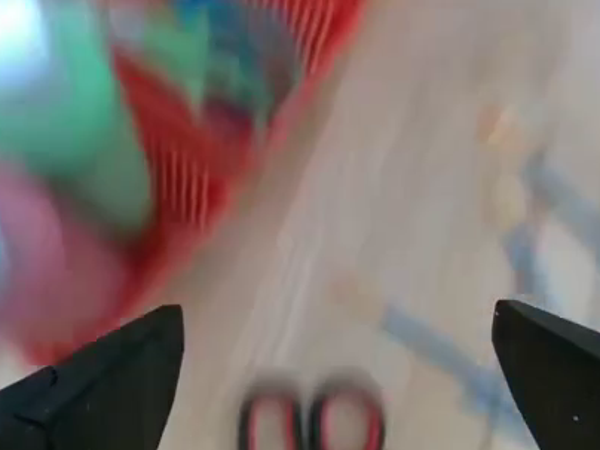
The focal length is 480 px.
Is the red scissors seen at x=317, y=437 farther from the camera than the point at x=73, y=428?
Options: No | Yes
Yes
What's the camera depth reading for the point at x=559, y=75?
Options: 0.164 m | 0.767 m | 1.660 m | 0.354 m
0.354 m
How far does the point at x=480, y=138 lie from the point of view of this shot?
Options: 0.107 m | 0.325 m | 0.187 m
0.325 m
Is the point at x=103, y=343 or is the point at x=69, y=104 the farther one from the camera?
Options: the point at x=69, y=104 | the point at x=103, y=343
the point at x=69, y=104
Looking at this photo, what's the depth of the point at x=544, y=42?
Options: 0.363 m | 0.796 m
0.363 m
